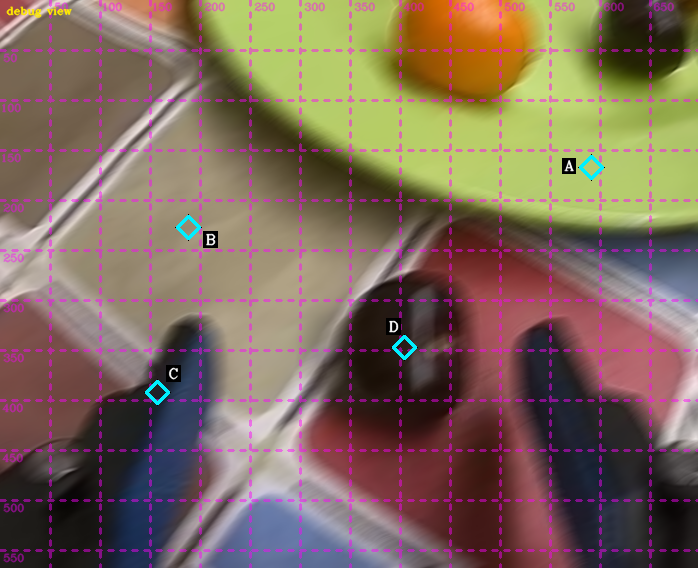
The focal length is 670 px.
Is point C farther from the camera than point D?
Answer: Nope.
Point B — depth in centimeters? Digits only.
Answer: 15.8
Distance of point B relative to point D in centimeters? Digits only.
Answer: 6.6
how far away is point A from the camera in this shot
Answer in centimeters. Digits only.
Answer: 14.6
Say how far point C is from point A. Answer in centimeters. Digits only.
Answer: 10.7
